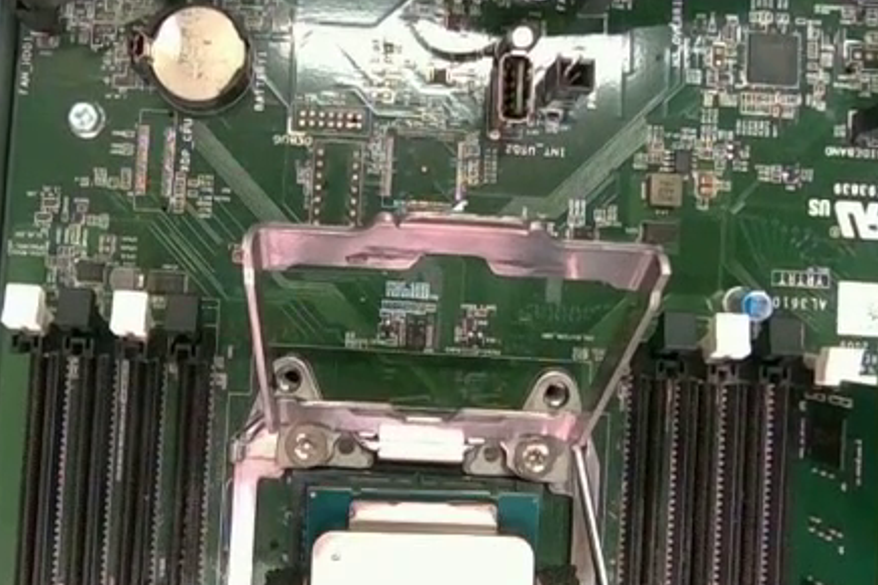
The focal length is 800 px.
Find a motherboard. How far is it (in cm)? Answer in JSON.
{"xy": [465, 176], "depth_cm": 17.0}
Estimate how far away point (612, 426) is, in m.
0.17
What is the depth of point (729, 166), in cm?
17.1
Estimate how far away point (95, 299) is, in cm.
15.4
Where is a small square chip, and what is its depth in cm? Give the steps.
Position in the image: (770, 53)
Endpoints: (771, 85), (775, 32)
Size in the image = √((775 - 771)² + (85 - 32)²) = 53 px
Physical size ≈ 1.1 cm
Depth = focal length · physical size / size in the image = 800 · 1.1 / 53 = 16.6 cm
